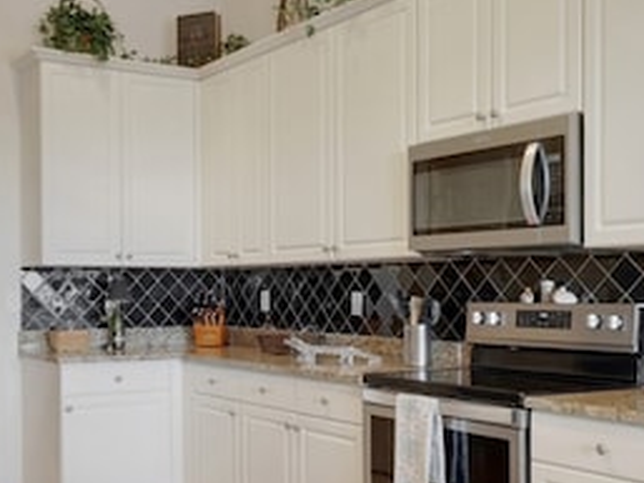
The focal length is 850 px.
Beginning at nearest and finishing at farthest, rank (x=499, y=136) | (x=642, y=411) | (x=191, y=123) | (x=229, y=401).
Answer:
(x=642, y=411) → (x=499, y=136) → (x=229, y=401) → (x=191, y=123)

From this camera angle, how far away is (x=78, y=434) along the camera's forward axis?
13.6ft

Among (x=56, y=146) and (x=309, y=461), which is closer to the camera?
(x=309, y=461)

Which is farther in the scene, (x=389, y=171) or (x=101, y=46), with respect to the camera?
(x=101, y=46)

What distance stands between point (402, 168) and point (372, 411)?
1041 mm

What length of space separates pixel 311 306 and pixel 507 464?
210 cm

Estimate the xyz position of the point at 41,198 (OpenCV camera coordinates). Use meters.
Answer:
(-1.51, -0.23, 4.45)

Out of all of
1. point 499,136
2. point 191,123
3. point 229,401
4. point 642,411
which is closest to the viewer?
point 642,411

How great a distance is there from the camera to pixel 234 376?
408cm

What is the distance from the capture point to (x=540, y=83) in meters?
3.12

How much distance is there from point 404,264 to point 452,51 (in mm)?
1079

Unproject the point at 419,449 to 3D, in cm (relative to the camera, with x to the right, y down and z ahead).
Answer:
(33, 72, 296)

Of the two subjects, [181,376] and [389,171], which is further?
[181,376]

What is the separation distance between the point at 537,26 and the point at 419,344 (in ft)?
4.34

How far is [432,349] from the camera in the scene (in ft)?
12.4

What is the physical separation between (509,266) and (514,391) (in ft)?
2.94

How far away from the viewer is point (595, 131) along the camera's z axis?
9.68 feet

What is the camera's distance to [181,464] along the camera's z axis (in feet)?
14.6

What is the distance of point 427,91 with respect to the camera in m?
3.53

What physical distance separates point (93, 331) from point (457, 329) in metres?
2.15

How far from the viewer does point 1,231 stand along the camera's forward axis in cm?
457

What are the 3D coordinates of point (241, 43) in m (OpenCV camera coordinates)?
(-0.48, -1.13, 5.02)

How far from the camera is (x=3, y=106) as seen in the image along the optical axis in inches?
182
